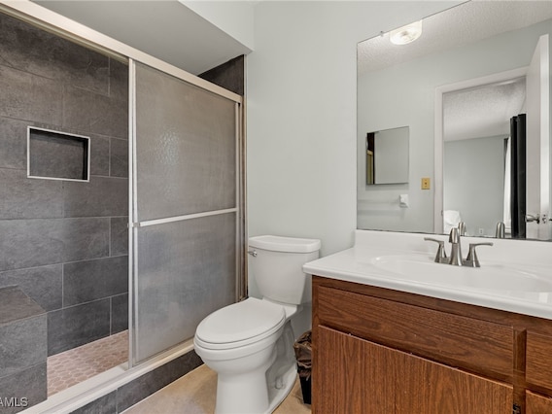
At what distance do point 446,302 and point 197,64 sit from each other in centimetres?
227

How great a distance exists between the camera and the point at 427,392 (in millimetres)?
860

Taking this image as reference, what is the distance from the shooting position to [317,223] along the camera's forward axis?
173cm

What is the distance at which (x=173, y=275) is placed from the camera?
5.45 feet

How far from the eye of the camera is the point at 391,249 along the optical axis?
1.45 m

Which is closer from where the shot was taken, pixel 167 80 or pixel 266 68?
pixel 167 80

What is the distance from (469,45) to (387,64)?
0.36m

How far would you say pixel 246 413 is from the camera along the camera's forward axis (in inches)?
51.4

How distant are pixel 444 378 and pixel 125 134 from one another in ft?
7.94

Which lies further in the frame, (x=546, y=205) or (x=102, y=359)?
(x=102, y=359)

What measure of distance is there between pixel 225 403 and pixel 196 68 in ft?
7.59

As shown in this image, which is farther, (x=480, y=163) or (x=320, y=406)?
(x=480, y=163)

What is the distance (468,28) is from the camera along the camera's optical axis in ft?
4.26

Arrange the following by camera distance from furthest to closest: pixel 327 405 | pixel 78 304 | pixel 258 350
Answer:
pixel 78 304, pixel 258 350, pixel 327 405

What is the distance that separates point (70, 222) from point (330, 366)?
1905mm

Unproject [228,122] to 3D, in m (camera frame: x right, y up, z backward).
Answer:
(-0.35, 0.61, -2.04)

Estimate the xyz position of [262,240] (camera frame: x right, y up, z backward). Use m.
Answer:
(-0.08, -0.21, -1.75)

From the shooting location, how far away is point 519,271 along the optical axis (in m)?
1.04

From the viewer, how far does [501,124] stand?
1226 millimetres

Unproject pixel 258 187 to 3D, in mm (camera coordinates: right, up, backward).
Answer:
(-125, 144, -2022)

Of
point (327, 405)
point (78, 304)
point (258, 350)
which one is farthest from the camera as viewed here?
point (78, 304)

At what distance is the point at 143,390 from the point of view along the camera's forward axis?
4.91 ft

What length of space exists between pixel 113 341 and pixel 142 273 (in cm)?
96
